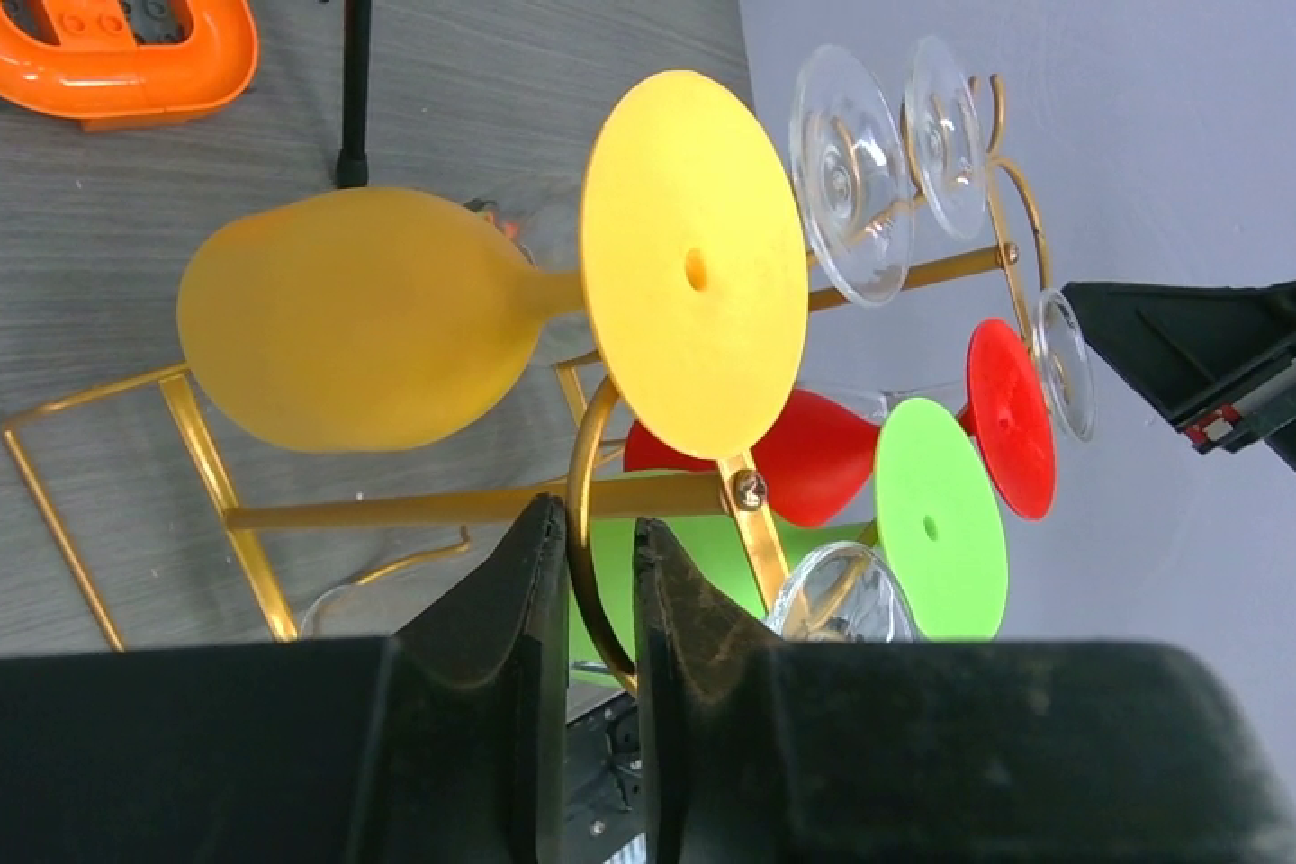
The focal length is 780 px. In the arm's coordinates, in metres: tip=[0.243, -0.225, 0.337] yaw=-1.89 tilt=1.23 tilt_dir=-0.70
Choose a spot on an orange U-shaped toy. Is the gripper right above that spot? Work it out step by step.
Orange U-shaped toy: pixel (98, 80)
Spot straight below the gripper: (115, 561)
Gap right in the image ≈ -0.040 m
Gap up in the image ≈ 0.217 m
Image right, in the arm's axes = (cos(yaw), sin(yaw)) = (cos(-1.89), sin(-1.89)) = (-0.314, -0.949)
Image up, in the arm's axes = (-sin(yaw), cos(yaw)) = (0.949, -0.314)
Move = gap right × image right + gap up × image up = -0.040 × (-0.314, -0.949) + 0.217 × (0.949, -0.314) = (0.218, -0.030) m
Target = tip + move = (0.243, -0.225) + (0.218, -0.030) = (0.461, -0.255) m
Length of the move = √(0.218² + (-0.030)²) = 0.220 m
Lined up (within 0.02 m)? 0.220 ≥ 0.02, so no
